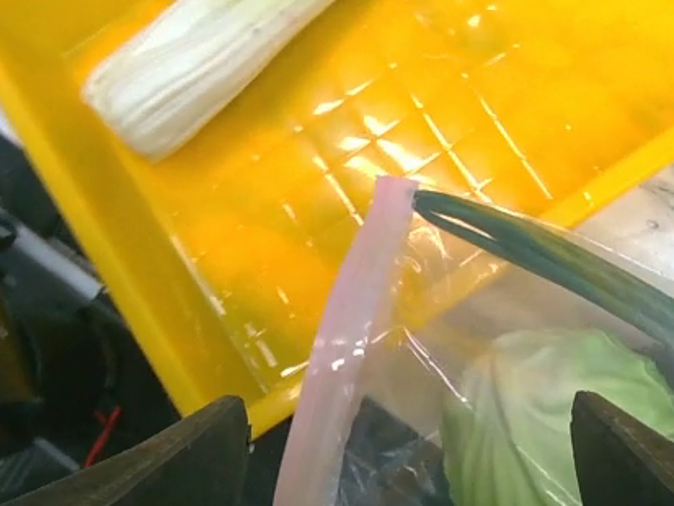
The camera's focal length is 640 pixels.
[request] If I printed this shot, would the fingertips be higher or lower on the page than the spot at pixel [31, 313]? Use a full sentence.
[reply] The fingertips are lower in the shot.
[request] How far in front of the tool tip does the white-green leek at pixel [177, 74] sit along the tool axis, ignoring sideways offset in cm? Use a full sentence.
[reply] Counting only the direction the gripper points, the white-green leek at pixel [177, 74] is ahead of the jaw tips by 19.1 cm.
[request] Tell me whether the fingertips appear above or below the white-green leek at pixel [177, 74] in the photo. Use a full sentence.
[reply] In the photo, the fingertips are below the white-green leek at pixel [177, 74].
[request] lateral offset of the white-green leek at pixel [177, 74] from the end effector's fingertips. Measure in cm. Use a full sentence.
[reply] To line the gripper up with the white-green leek at pixel [177, 74], it needs to move 10.8 cm to the left.
